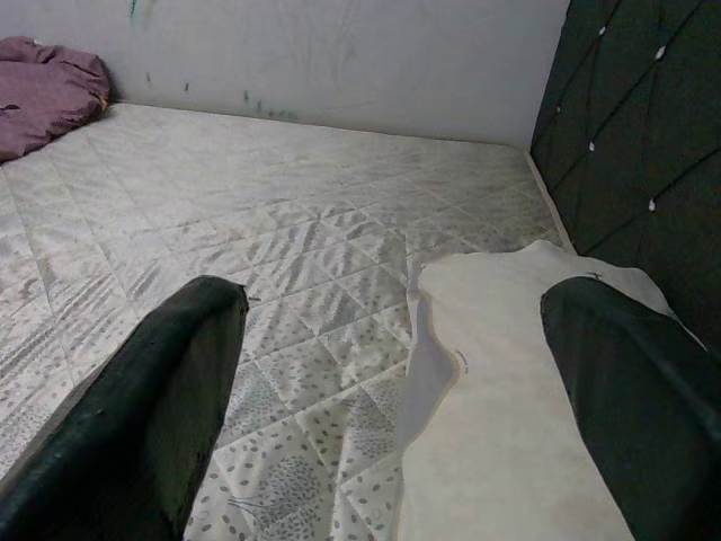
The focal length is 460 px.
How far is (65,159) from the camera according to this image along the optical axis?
1.058 m

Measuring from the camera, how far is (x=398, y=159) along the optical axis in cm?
116.3

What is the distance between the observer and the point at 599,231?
77.0 centimetres

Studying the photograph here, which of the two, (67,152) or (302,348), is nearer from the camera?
(302,348)

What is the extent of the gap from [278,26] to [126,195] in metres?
0.642

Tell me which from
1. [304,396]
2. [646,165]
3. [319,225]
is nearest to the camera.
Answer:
[304,396]

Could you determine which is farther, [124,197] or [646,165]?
[124,197]

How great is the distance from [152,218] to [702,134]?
86.8 centimetres

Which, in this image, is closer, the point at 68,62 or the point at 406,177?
the point at 406,177

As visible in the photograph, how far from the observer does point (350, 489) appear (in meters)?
0.474

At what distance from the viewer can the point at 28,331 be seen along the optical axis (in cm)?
61.5

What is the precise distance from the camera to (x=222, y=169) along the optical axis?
3.465ft

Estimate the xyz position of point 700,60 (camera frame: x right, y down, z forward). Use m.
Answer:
(0.417, -0.255, 0.568)

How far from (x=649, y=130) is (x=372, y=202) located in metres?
0.505

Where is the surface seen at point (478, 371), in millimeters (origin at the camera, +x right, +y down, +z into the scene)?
(105, 95, 416)

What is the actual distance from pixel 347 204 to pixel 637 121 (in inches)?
20.73

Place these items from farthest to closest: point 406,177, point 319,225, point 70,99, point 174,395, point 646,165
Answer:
point 70,99 → point 406,177 → point 319,225 → point 646,165 → point 174,395

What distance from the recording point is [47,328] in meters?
0.623

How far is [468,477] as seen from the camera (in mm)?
343

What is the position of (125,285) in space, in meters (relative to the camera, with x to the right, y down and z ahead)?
(-0.365, 0.030, 0.704)

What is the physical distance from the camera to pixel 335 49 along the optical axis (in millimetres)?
1241

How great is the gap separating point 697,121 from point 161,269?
777 millimetres

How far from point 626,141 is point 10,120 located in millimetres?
1362
